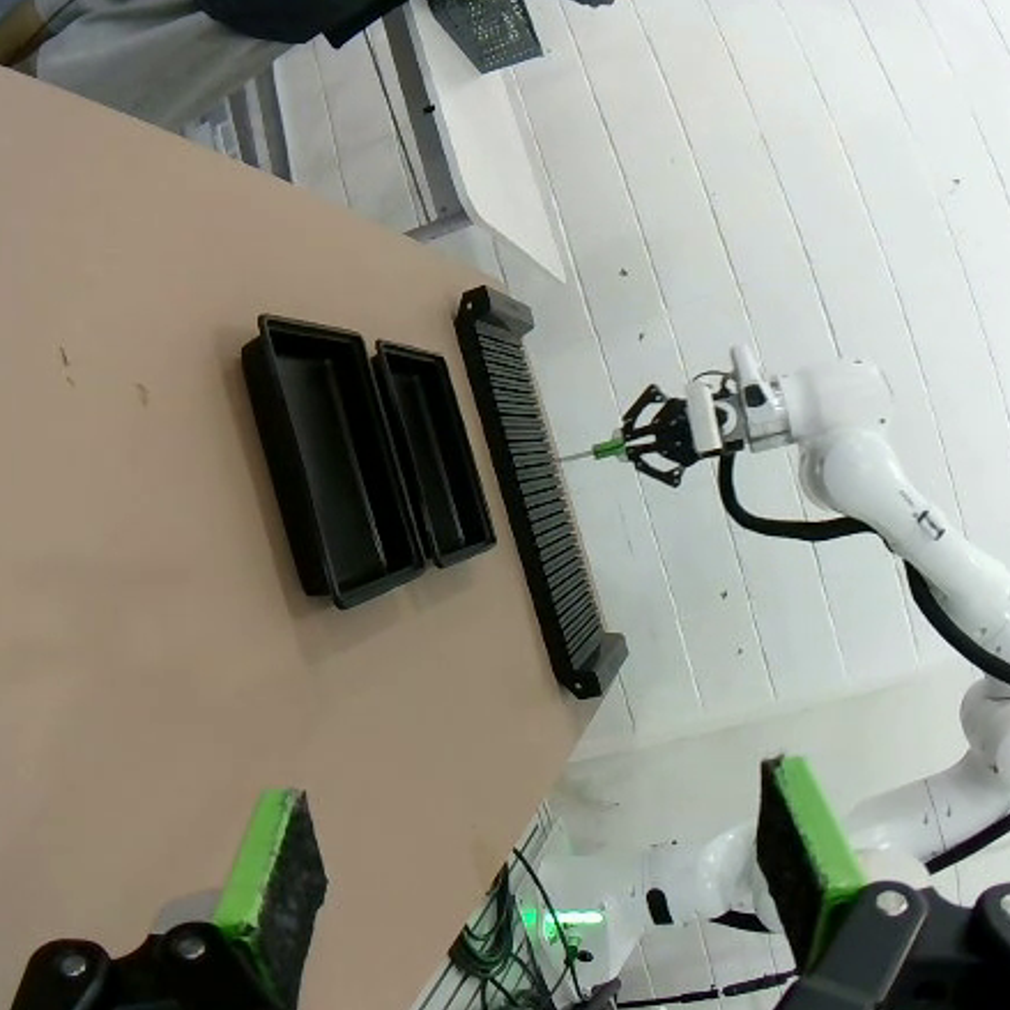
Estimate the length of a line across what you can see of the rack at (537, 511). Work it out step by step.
Actual size ≈ 47.9 cm
Opposite edges: (483, 288), (598, 696)
Apparent size = √((598 - 483)² + (696 - 288)²) = 424 px
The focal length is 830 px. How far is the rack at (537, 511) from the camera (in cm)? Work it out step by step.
Distance = focal length · actual size / apparent size = 830 · 47.9 / 424 = 93.8 cm
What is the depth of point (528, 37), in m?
1.442
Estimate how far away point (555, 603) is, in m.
0.918
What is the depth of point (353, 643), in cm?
54.0
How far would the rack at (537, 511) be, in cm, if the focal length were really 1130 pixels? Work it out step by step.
Distance = focal length · actual size / apparent size = 1130 · 47.9 / 424 = 127.7 cm
